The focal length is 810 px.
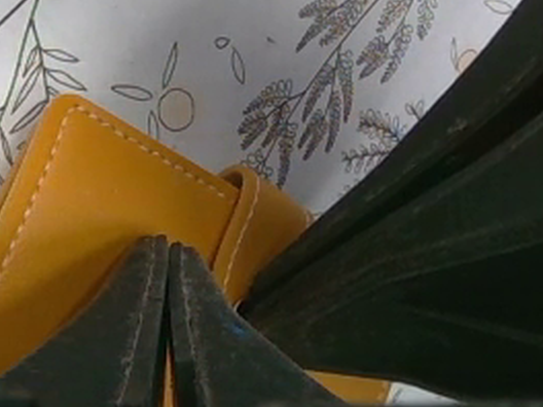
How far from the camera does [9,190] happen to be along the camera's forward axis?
0.14 m

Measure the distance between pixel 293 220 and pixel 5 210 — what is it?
0.06 m

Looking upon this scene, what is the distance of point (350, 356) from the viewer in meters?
0.14

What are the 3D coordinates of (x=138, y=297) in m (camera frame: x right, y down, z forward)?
(-0.018, 0.013, 0.110)

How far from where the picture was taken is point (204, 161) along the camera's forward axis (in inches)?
6.86

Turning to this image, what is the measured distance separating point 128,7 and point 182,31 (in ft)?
0.04

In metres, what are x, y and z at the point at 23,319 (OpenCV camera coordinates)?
(-0.042, 0.020, 0.135)

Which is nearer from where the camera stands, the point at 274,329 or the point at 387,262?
the point at 387,262

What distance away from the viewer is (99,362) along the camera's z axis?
87 millimetres

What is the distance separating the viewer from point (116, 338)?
0.10m

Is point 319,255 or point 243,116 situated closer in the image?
point 319,255

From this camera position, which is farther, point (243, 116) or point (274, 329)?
point (243, 116)

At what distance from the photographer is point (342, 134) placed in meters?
0.20

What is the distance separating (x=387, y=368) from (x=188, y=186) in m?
0.05

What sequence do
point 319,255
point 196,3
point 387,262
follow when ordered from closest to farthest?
point 387,262 → point 319,255 → point 196,3

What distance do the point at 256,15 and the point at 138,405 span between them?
0.12 meters

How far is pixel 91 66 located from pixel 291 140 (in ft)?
0.18

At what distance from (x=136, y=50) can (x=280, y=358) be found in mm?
88

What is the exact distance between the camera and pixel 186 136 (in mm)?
170

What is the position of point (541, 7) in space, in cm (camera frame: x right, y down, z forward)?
(3.7, -2.7, 11.5)

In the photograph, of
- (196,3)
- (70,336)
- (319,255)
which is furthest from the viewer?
(196,3)

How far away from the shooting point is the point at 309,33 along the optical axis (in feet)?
0.62

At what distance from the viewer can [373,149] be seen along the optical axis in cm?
20.9
